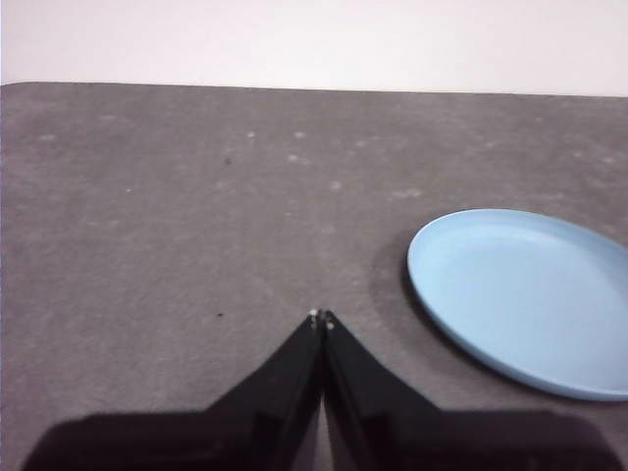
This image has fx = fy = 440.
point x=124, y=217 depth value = 40.3 cm
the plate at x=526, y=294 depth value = 34.6 cm
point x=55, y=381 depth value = 25.9 cm
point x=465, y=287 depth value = 34.9 cm
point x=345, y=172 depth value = 51.2 cm
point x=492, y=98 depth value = 77.4 cm
